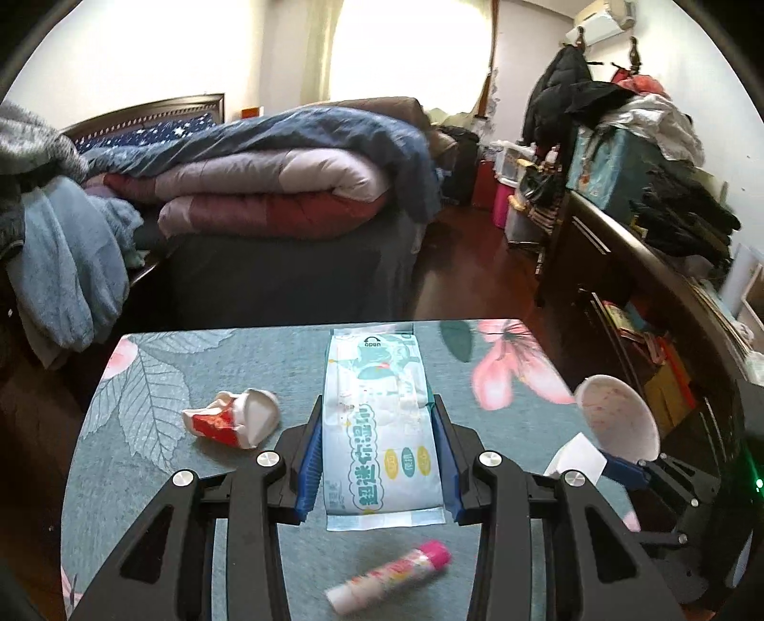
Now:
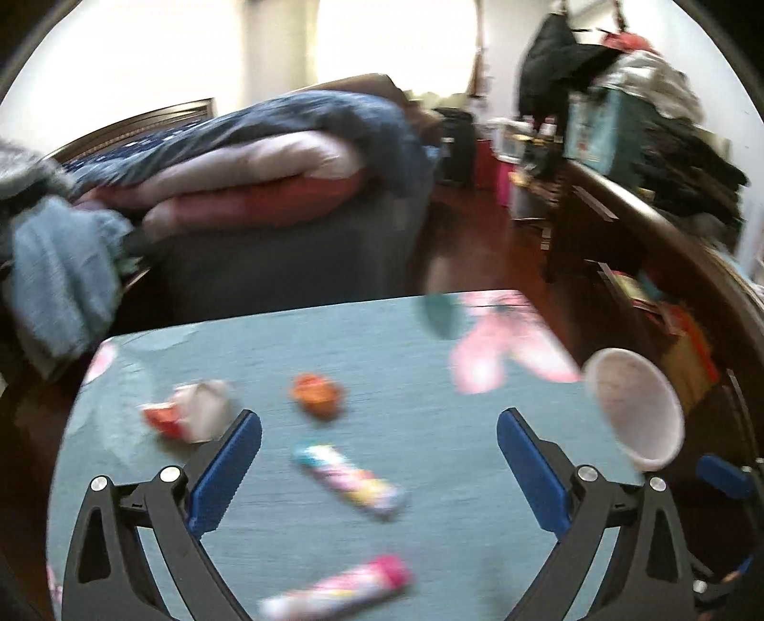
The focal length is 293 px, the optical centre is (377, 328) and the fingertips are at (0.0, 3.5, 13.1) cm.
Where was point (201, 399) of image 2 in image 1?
[253, 407]
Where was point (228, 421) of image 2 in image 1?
[276, 429]
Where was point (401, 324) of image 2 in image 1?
[428, 346]
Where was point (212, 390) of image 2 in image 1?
[267, 399]
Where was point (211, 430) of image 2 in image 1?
[260, 437]
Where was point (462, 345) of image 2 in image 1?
[480, 367]
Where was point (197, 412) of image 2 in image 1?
[249, 420]
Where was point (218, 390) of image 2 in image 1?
[270, 399]
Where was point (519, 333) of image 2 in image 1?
[525, 359]
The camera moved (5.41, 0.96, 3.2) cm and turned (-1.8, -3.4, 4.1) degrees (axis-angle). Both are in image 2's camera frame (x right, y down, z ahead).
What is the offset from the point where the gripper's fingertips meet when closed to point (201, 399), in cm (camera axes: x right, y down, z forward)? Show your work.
In image 1: (253, 407)
Lens distortion: too large to triangulate
Estimated depth ~ 19.4 cm
Right of the camera ~ -13.7 cm
Down from the camera ~ 5.6 cm
From the fingertips = (right, down, depth) - fingertips = (-13.7, 5.6, 19.4) - (0.0, 3.5, 13.1) = (-13.7, 2.1, 6.3) cm
Is that point where the fingertips would close? no
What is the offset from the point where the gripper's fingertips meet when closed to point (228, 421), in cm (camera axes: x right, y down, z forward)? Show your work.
In image 1: (276, 429)
Lens distortion: too large to triangulate
Estimated depth ~ 21.3 cm
Right of the camera ~ -12.5 cm
Down from the camera ~ 7.8 cm
From the fingertips = (right, down, depth) - fingertips = (-12.5, 7.8, 21.3) - (0.0, 3.5, 13.1) = (-12.5, 4.3, 8.2) cm
Is that point where the fingertips would close? no
